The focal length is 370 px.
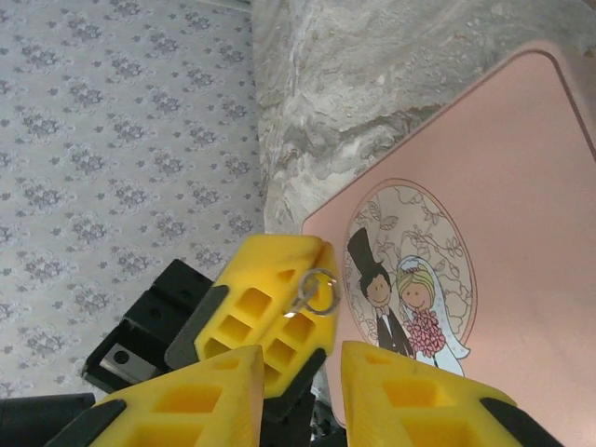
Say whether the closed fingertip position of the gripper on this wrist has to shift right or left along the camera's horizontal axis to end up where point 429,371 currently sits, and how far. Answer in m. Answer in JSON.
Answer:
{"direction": "right", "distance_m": 0.026}

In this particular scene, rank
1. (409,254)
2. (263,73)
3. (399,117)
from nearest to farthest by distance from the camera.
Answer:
(409,254) < (399,117) < (263,73)

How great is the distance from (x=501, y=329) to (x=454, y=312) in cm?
2.6

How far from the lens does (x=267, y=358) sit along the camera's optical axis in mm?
112

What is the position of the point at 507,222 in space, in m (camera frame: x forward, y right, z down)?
(0.159, 0.091, 0.000)

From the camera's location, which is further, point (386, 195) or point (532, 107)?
point (386, 195)

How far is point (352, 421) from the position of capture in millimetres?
78

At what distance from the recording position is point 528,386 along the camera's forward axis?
0.152 meters

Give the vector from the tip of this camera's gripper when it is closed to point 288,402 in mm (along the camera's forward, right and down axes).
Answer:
(18, -5, 20)

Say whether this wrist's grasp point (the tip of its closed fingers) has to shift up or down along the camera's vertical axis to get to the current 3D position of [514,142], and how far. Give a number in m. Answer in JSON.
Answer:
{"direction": "up", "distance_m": 0.070}

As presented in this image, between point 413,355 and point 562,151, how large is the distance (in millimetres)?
135

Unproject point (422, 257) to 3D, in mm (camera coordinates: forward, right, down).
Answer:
(206, 70, 20)

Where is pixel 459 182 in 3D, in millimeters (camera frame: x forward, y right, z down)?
(181, 80, -20)

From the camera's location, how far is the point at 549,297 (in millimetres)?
143

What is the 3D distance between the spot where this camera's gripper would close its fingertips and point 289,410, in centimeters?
3.4

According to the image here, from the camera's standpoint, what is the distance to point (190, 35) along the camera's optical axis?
688mm

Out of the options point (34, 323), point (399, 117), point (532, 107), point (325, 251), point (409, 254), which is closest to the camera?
point (325, 251)

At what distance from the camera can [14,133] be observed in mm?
559

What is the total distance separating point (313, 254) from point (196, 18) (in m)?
0.731

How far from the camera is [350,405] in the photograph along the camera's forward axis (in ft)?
0.263

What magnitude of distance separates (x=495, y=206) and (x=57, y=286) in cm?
62.9

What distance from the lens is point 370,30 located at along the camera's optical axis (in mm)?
373

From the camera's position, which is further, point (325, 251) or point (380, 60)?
point (380, 60)

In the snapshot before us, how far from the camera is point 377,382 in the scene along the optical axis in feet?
0.229

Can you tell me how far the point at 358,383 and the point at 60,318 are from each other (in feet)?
2.095

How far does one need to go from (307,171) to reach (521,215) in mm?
373
